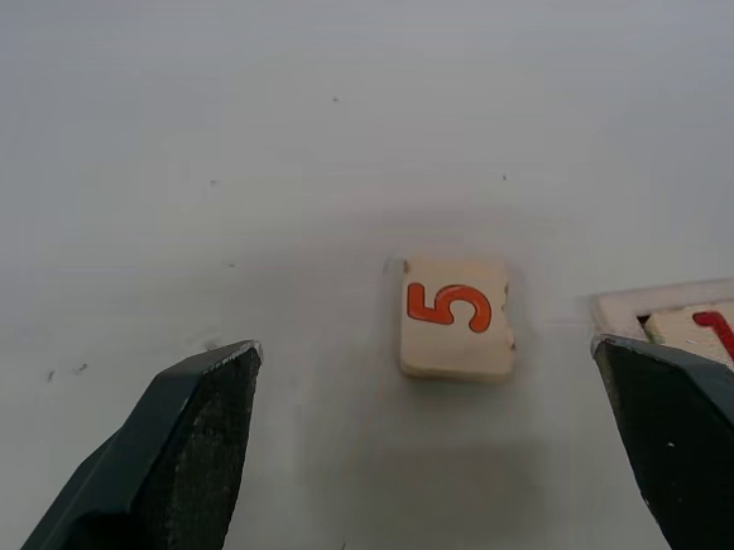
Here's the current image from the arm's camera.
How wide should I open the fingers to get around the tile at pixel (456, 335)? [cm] 2.6
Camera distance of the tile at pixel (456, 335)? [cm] 12.0
